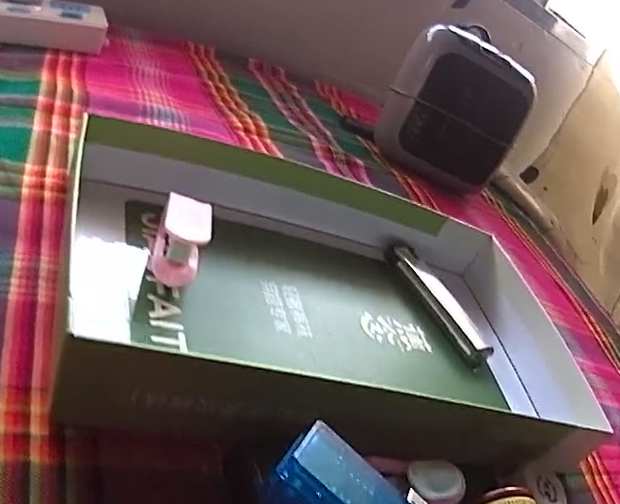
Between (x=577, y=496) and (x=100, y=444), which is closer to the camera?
(x=100, y=444)

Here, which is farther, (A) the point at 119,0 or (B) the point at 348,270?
(A) the point at 119,0

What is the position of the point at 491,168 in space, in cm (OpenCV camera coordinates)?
(16.3, -8.1, 50.4)

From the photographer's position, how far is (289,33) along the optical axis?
2.013 feet

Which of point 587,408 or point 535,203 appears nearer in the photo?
point 587,408

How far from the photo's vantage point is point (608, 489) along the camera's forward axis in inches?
10.59

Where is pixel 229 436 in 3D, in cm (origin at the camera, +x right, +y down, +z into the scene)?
(-2.4, 5.6, 16.8)

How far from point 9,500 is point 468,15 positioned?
680 mm

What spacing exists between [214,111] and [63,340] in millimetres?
308

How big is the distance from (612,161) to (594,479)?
52.9cm

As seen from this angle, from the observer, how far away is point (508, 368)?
0.304 metres

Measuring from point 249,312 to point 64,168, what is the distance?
0.118 metres

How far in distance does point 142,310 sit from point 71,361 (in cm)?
6.8

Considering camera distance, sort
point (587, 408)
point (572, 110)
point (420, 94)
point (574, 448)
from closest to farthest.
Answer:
point (574, 448)
point (587, 408)
point (420, 94)
point (572, 110)

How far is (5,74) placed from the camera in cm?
33.2

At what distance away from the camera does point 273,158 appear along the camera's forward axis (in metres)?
0.283

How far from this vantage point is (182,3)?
56.9cm

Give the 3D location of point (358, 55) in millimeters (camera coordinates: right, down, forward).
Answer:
(62, -228, 643)

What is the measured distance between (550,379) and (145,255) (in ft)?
0.690

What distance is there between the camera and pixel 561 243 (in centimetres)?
62.5

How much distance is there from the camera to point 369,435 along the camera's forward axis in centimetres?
18.5

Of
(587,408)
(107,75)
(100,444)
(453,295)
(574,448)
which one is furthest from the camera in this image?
(107,75)

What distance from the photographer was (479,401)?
26.4 cm
